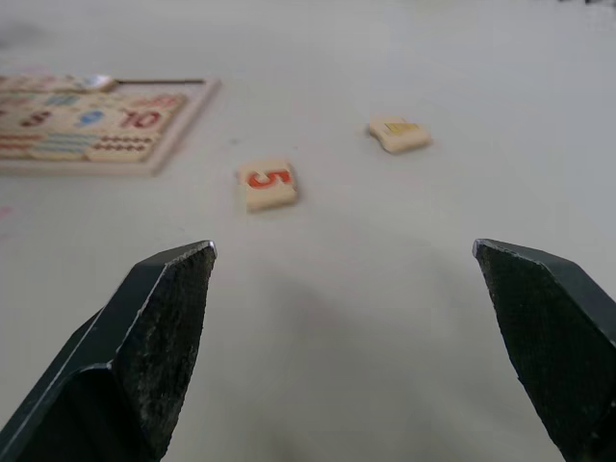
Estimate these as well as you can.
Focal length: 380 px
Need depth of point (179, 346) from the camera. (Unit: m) 0.076m
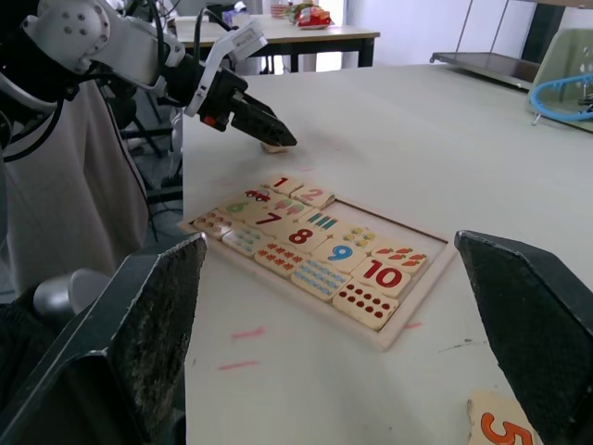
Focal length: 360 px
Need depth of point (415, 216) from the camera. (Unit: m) 0.316m
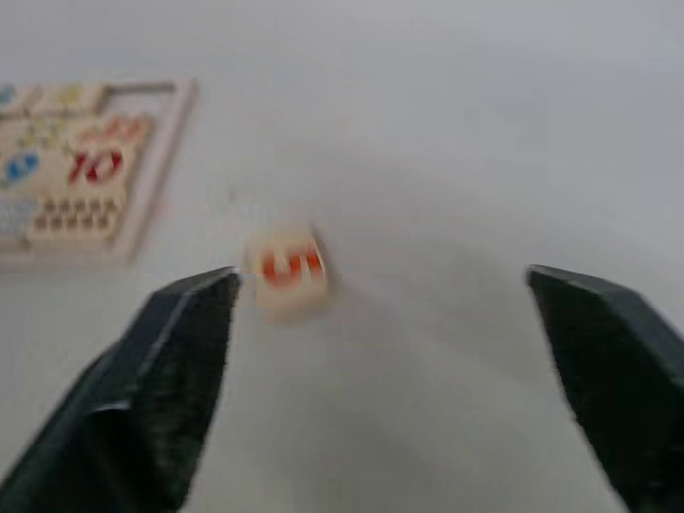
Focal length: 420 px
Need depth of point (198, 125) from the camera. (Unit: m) 0.212m
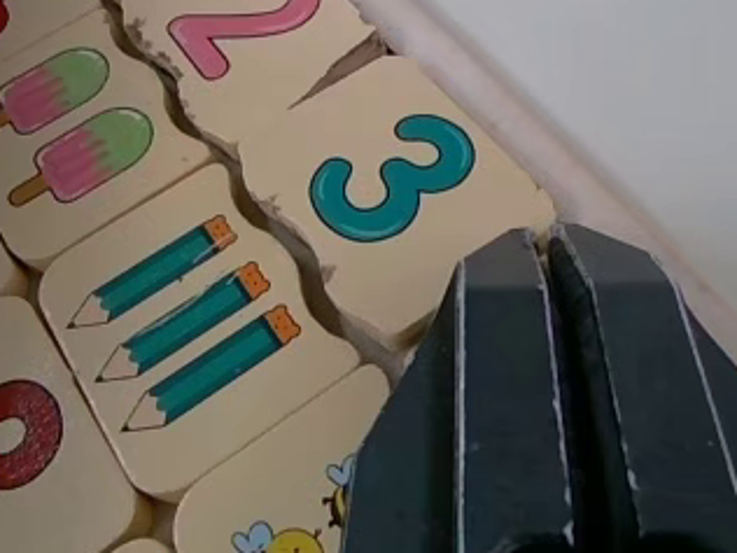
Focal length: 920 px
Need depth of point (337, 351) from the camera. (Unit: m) 0.104m
